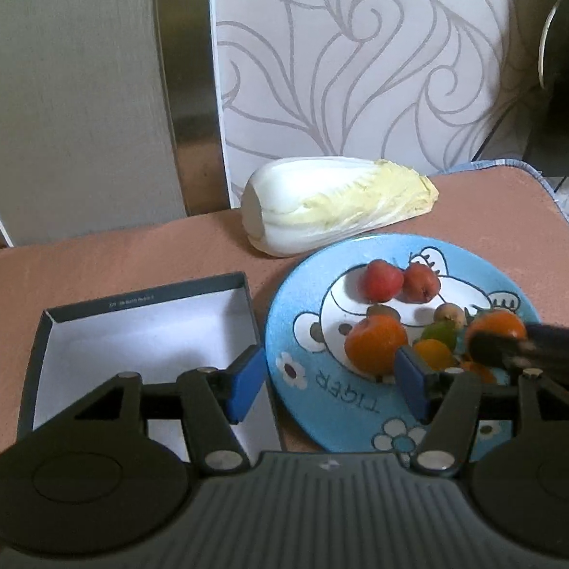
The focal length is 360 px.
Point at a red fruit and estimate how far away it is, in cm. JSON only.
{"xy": [380, 283], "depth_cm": 26.2}
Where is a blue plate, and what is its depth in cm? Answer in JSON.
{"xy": [348, 411], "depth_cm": 21.3}
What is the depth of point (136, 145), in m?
0.334
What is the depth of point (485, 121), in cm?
50.5
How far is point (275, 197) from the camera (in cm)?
27.1
